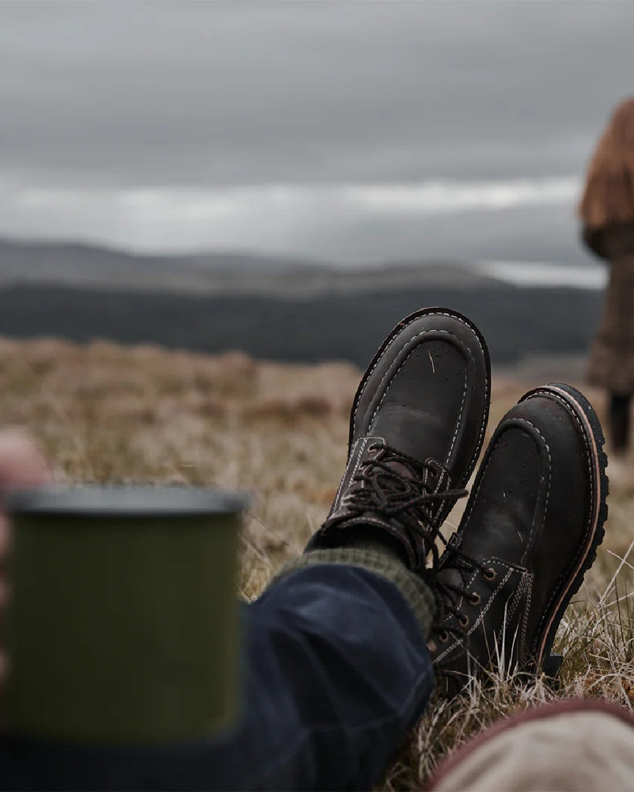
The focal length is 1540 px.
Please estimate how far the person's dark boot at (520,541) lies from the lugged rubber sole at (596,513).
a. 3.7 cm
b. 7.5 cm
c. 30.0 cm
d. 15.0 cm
b
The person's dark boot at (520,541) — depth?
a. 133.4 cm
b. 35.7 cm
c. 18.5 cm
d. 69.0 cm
a
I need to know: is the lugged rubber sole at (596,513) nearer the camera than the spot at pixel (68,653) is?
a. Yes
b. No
b
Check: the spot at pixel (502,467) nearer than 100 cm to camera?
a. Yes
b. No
b
